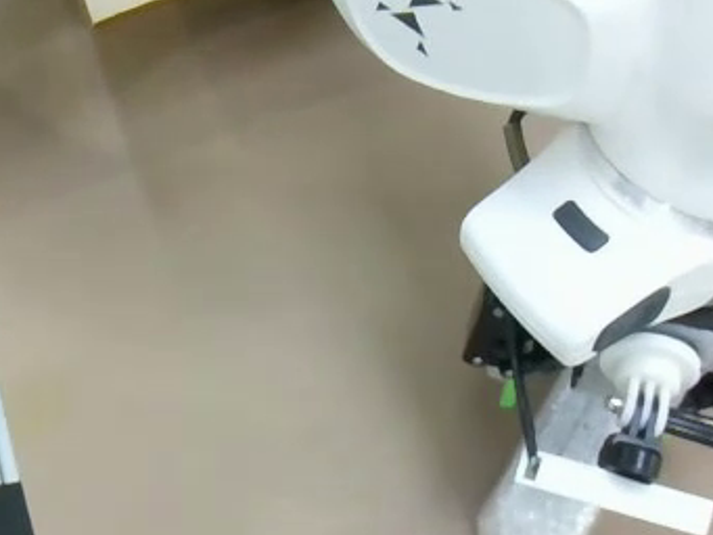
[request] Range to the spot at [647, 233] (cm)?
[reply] I'd say 24.3 centimetres.
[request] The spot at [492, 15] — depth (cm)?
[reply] Depth: 18.9 centimetres.
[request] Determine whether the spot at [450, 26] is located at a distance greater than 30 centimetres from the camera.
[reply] No.
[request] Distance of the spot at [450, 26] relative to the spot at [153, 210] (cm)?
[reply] The distance is about 40.9 centimetres.
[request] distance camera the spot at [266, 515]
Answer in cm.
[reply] Estimated at 45.6 centimetres.
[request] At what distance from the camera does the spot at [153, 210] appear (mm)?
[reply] 565 millimetres, roughly.
